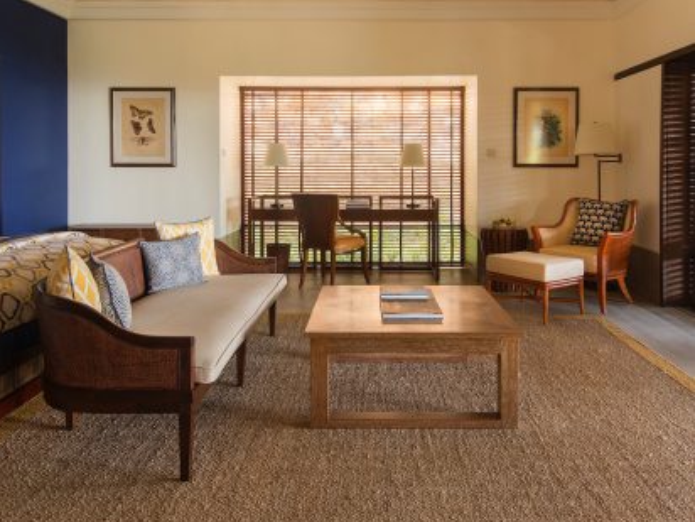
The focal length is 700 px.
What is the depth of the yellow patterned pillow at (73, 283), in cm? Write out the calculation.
Endpoints: (45, 282), (101, 303)
Real span ≈ 25.4 cm
Span in pixels = √((101 − 45)² + (303 − 282)²) = 60 px
Distance = focal length × real span / span in pixels = 700 × 25.4 / 60 = 296.3 cm
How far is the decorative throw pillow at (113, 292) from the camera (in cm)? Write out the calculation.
Endpoints: (104, 261), (122, 327)
Real span ≈ 31.2 cm
Span in pixels = √((122 − 104)² + (327 − 261)²) = 68 px
Distance = focal length × real span / span in pixels = 700 × 31.2 / 68 = 321.2 cm
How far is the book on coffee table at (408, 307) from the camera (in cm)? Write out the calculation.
Endpoints: (379, 308), (440, 307)
Real span ≈ 31.9 cm
Span in pixels = √((440 − 379)² + (308 − 307)²) = 61 px
Distance = focal length × real span / span in pixels = 700 × 31.9 / 61 = 366.1 cm
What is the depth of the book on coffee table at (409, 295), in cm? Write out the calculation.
Endpoints: (380, 296), (433, 295)
Real span ≈ 30.8 cm
Span in pixels = √((433 − 380)² + (296 − 295)²) = 53 px
Distance = focal length × real span / span in pixels = 700 × 30.8 / 53 = 406.8 cm
